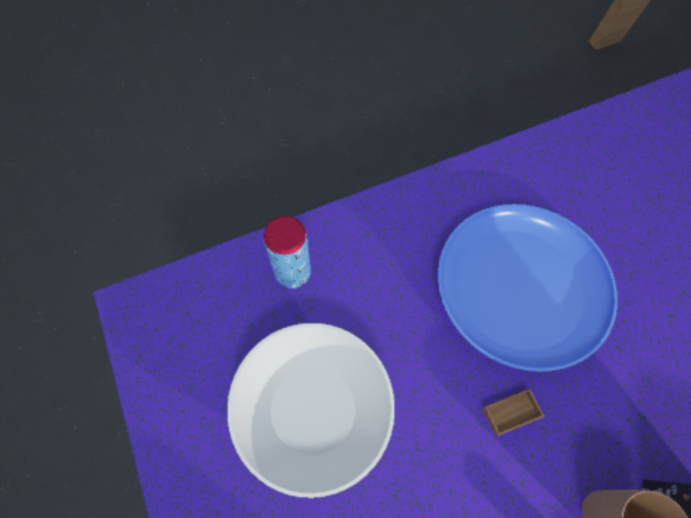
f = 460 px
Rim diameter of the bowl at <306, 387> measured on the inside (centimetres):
19.1 cm
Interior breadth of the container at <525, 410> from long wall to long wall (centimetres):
3.2 cm
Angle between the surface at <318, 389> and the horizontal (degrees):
0°
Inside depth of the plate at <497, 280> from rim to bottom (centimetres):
2.6 cm
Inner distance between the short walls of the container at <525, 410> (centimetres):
6.1 cm
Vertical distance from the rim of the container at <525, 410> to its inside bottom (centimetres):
1.2 cm
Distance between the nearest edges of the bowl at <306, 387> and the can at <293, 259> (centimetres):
7.3 cm
